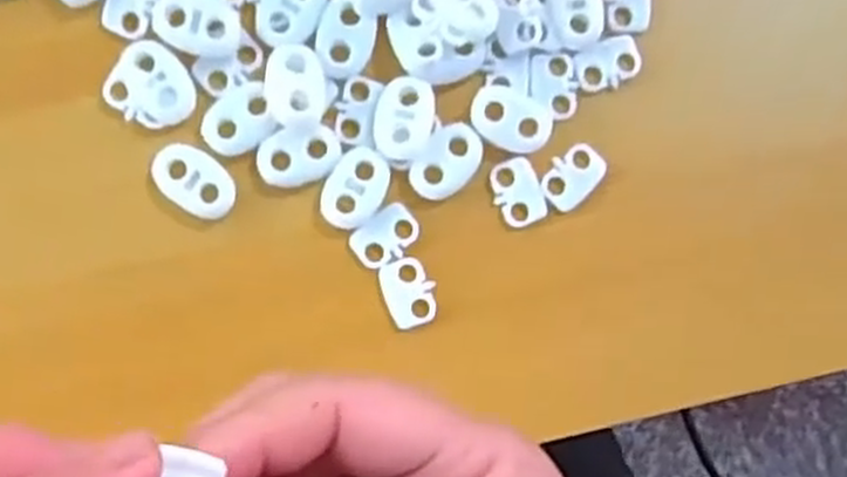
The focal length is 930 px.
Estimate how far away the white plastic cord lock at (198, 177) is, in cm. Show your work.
Edge pixels: (158, 151), (230, 212)
Actual span ~ 2.5 cm
Apparent span = sqrt((230 - 158)**2 + (212 - 151)**2) = 94 px
Depth = focal length * actual span / apparent span = 930 * 2.5 / 94 = 24.7 cm
